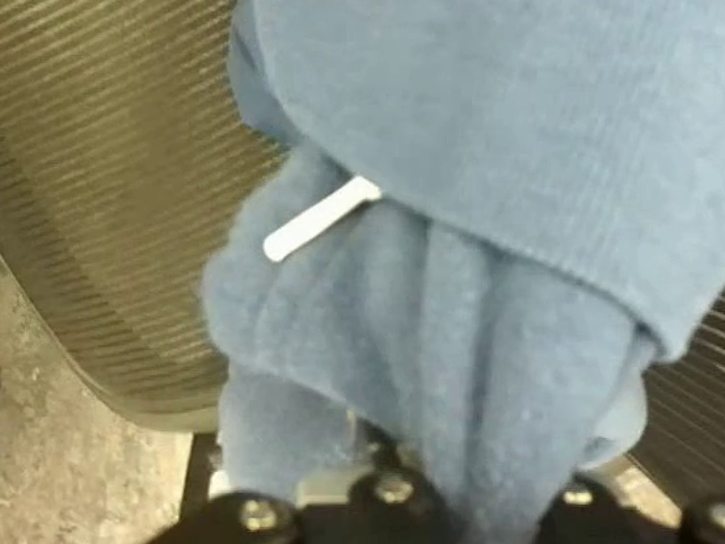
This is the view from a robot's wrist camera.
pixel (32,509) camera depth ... 1.546 m
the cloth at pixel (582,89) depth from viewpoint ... 0.126 m
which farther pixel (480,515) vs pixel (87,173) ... pixel (87,173)
